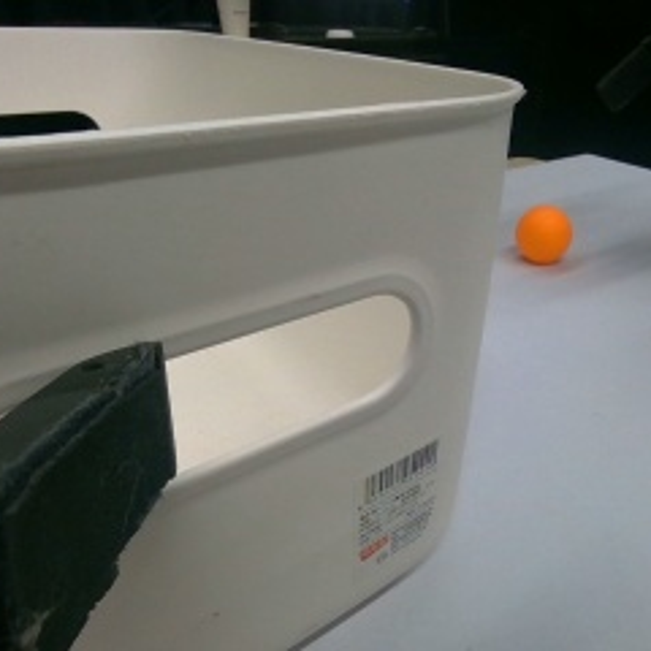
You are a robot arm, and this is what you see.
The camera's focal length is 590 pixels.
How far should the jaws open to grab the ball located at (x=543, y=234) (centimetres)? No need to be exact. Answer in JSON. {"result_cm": 4}
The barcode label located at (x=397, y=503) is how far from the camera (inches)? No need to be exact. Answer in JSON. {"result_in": 7}
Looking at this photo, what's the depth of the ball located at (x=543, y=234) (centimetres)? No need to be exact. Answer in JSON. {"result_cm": 41}
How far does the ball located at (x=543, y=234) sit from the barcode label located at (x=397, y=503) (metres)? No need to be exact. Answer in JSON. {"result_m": 0.28}
